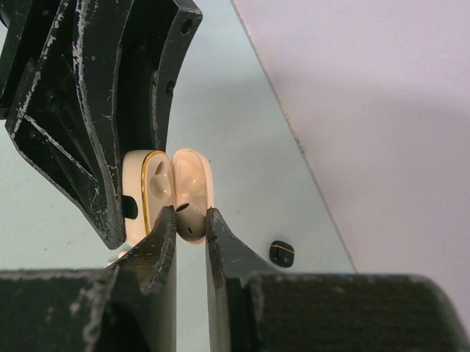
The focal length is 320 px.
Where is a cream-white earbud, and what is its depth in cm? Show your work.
Position in the image: (190, 213)
Edge pixels: (190, 203), (190, 241)
Size in pixels = 241 - 203 = 38 px
True size ≈ 1.7 cm
Distance from the camera = focal length * true size / size in pixels = 320 * 1.7 / 38 = 14.3 cm
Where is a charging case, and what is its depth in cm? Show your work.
Position in the image: (164, 182)
Edge pixels: (125, 198), (214, 192)
Size in pixels = sqrt((214 - 125)^2 + (198 - 192)^2) = 89 px
True size ≈ 4.4 cm
Distance from the camera = focal length * true size / size in pixels = 320 * 4.4 / 89 = 15.8 cm
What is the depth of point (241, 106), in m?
0.635
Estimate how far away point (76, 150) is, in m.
0.159
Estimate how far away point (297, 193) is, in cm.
66.3
